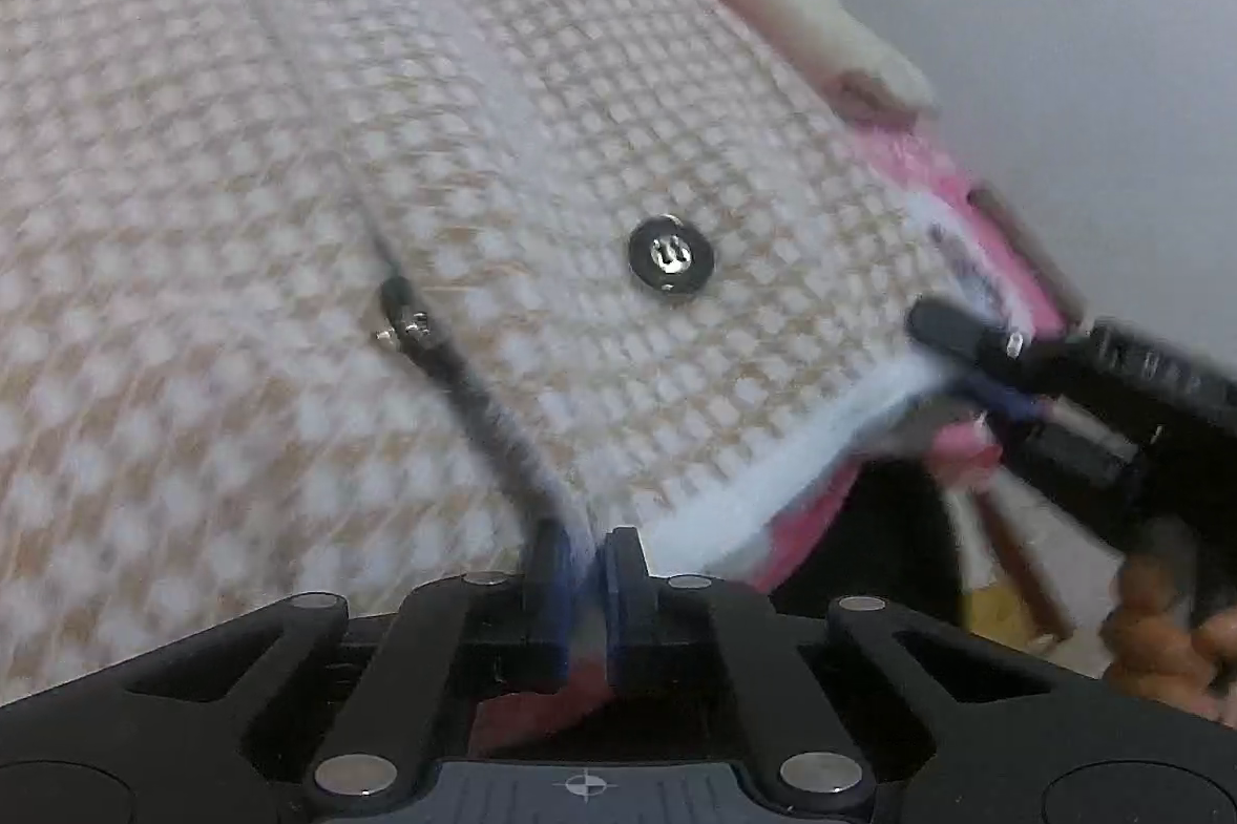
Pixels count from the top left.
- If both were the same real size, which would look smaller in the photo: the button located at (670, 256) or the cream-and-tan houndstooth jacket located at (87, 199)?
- The button.
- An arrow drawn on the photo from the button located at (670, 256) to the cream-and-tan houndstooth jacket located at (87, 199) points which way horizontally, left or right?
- Left.
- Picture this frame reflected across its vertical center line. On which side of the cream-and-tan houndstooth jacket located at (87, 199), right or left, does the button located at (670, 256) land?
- Left.
